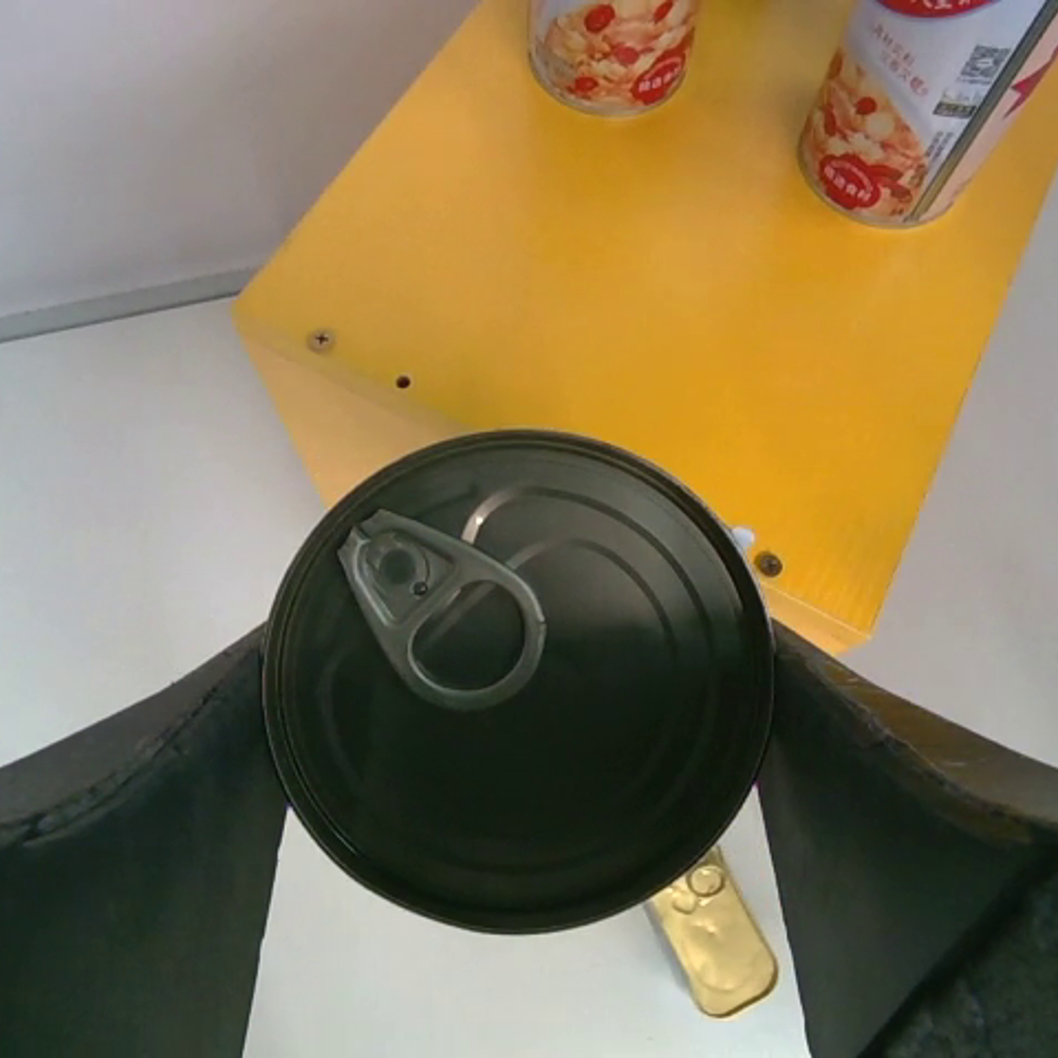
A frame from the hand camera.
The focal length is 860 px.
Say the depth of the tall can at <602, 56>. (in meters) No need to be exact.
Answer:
Around 0.31 m.
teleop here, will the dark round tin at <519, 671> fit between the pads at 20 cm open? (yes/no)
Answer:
Yes.
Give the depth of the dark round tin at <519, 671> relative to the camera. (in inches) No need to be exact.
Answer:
Around 5 in.
